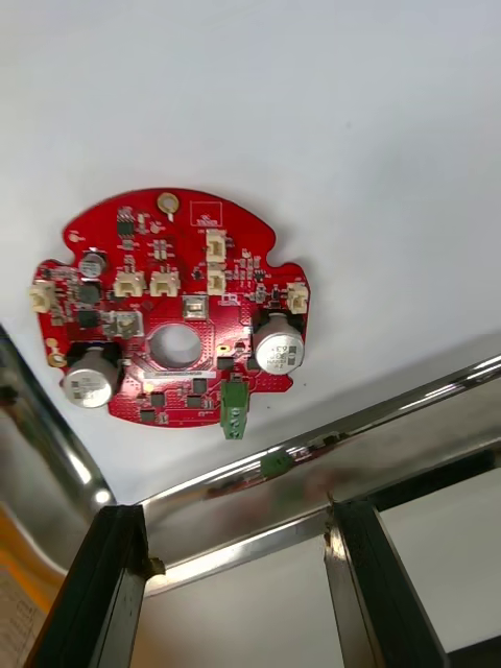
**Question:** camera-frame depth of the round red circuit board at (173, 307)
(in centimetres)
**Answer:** Somewhere near 13.7 cm.

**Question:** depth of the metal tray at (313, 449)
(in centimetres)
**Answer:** Somewhere near 16.1 cm.

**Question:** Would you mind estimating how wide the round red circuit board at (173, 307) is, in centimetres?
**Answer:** I'd say 9.0 cm.

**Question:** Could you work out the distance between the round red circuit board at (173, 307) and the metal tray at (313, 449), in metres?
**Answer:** Around 0.079 m.

